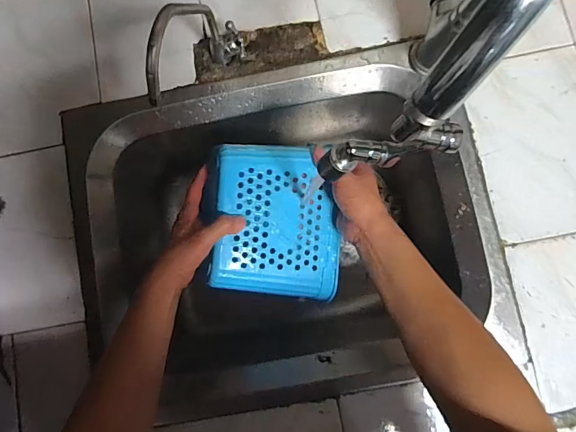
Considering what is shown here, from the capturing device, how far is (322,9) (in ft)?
1.720

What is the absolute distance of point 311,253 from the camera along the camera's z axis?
0.490m

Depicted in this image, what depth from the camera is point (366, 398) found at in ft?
1.590

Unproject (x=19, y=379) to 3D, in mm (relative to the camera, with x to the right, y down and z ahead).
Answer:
(-324, 197, 487)

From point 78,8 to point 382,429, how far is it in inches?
25.63

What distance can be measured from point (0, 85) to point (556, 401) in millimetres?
774

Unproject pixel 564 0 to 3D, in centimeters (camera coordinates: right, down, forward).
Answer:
(33.9, -26.7, 51.6)

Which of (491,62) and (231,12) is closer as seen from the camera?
(491,62)

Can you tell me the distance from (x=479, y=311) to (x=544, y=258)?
0.318 feet

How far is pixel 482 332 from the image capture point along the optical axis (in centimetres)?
36.9

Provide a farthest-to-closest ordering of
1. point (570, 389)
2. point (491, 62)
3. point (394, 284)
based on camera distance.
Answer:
point (570, 389) → point (394, 284) → point (491, 62)

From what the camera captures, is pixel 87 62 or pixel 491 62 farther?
pixel 87 62

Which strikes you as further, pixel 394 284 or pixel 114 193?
pixel 114 193

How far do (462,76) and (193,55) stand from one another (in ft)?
1.318

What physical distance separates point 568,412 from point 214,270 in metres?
0.422

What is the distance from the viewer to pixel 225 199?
45.8 centimetres

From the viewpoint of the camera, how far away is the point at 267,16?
532 mm

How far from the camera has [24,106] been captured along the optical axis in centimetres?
51.4

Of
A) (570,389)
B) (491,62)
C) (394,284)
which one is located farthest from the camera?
(570,389)

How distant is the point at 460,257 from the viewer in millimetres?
509

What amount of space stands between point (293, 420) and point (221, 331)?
0.697 feet

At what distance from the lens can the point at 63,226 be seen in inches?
19.98

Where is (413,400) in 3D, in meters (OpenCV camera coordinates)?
(0.139, 0.206, 0.480)
